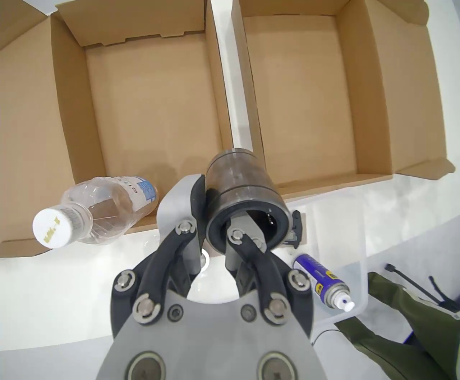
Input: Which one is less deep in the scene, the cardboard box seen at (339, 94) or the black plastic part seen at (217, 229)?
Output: the black plastic part
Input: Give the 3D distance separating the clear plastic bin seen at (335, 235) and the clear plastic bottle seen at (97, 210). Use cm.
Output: 34.3 centimeters
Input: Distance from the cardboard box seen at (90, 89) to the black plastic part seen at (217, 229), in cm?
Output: 32.3 centimeters
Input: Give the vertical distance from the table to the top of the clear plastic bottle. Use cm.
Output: 18.6 centimeters
